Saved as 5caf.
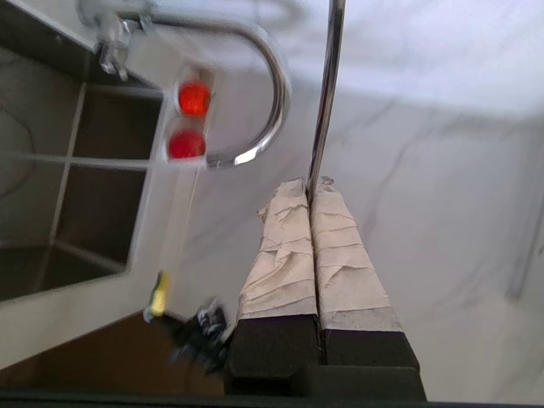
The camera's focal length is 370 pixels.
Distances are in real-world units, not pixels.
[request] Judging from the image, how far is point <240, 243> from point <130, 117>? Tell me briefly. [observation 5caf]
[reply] Estimated: 389 mm.
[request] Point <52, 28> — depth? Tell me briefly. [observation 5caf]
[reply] That's 546 mm.
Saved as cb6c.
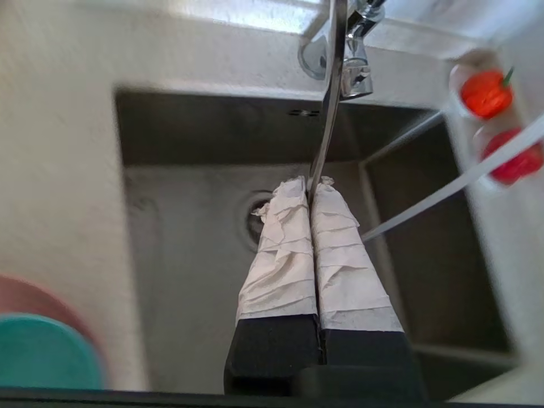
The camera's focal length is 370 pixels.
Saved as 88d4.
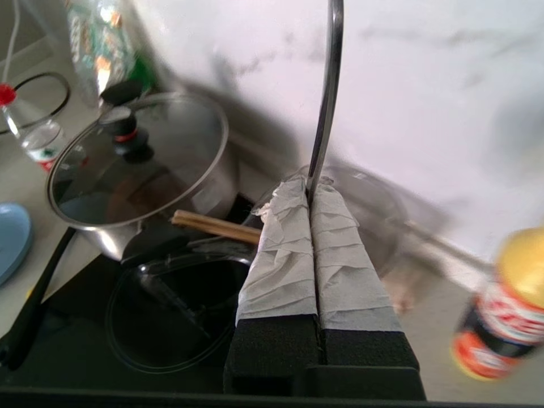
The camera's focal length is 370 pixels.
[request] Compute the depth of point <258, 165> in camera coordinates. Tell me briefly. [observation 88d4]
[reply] I'd estimate 579 mm.
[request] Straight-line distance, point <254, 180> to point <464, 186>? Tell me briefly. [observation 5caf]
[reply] Approximately 462 mm.
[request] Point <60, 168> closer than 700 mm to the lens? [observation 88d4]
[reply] Yes
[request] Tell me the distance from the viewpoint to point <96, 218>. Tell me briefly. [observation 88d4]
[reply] It's 440 mm away.
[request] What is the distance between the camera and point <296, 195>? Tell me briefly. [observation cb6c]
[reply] Maybe 119 mm.
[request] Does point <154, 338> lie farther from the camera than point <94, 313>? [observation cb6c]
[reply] Yes
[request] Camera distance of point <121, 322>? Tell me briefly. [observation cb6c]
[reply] It's roughly 319 mm from the lens.
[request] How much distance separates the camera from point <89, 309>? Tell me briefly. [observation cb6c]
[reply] Estimated at 312 mm.
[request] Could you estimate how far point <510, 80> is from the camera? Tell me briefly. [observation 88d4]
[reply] Roughly 260 mm from the viewpoint.
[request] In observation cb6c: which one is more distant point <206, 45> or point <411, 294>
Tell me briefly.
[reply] Point <411, 294>.
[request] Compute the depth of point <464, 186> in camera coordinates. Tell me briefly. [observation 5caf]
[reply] The depth is 776 mm.
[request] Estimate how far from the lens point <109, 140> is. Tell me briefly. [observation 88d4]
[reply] Looks like 527 mm.
